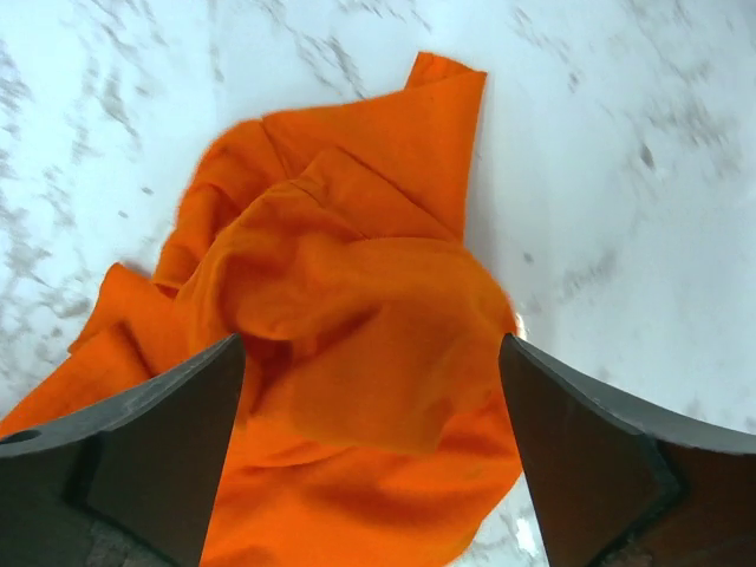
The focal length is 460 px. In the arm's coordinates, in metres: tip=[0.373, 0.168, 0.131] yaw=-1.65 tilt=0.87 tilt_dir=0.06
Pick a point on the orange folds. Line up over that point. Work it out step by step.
Orange folds: at (354, 319)
Where the gripper would land: (398, 326)
Gap right in the image: about -0.021 m
Gap up in the image: about 0.003 m
Image right, in the arm's axes = (cos(yaw), sin(yaw)) = (cos(-1.65), sin(-1.65)) = (-0.079, -0.997)
Image up, in the arm's axes = (-sin(yaw), cos(yaw)) = (0.997, -0.079)
Move = gap right * image right + gap up * image up = -0.021 * (-0.079, -0.997) + 0.003 * (0.997, -0.079) = (0.005, 0.021) m
Target = tip + move = (0.373, 0.168) + (0.005, 0.021) = (0.378, 0.189) m
Length of the move = sqrt(0.005^2 + 0.021^2) = 0.022 m
Lined up to begin with (within 0.02 m)? 0.022 >= 0.02, so no
